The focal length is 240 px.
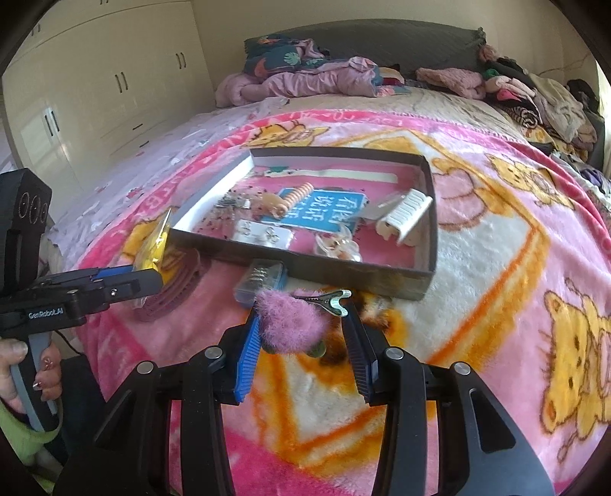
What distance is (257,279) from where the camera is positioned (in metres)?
0.197

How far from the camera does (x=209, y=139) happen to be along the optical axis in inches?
27.01

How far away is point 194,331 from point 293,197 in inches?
7.67

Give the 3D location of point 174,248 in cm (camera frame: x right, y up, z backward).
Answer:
(-17.3, 0.3, -28.3)

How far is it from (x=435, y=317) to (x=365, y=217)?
12.8 cm

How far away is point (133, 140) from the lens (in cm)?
164.8

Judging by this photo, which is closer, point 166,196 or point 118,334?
point 118,334

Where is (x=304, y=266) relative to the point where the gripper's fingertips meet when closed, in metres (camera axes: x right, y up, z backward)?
(0.000, 0.023, -0.070)

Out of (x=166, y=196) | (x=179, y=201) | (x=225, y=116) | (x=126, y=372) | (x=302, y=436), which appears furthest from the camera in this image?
(x=225, y=116)

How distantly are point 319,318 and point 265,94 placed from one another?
1478 mm

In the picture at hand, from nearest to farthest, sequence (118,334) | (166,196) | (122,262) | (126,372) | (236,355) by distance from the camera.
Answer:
(236,355)
(126,372)
(118,334)
(122,262)
(166,196)

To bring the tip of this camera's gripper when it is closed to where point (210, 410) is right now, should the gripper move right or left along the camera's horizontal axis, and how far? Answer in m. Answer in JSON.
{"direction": "left", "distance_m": 0.027}

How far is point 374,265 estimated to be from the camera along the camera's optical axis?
0.169m

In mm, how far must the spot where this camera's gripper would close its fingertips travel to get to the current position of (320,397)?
73

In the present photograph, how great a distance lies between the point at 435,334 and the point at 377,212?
5.46 inches

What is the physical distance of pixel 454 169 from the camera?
0.329 meters

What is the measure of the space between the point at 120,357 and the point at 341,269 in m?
0.257

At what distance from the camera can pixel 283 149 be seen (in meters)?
0.377

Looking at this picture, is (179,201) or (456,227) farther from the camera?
(179,201)

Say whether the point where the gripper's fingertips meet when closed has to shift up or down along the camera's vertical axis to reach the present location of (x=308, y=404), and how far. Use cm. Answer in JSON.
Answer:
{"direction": "down", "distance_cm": 7.5}

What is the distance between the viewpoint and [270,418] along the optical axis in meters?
0.138

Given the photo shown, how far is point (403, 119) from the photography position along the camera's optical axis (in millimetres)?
545

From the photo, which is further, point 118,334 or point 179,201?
point 179,201

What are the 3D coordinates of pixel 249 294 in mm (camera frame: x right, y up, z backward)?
(-44, -36, -188)

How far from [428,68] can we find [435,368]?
1988 mm

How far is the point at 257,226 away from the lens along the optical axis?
0.249 m

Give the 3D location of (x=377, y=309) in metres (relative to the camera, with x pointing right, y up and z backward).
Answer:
(0.062, -0.049, -0.184)
